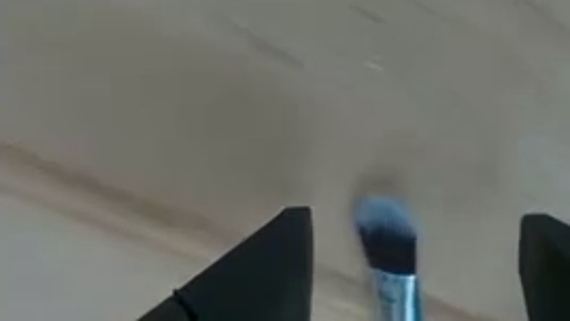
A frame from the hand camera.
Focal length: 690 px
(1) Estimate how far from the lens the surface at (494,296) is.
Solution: 127 mm
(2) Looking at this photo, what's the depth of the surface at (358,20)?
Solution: 101 mm
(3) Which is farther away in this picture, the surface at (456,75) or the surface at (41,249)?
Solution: The surface at (41,249)
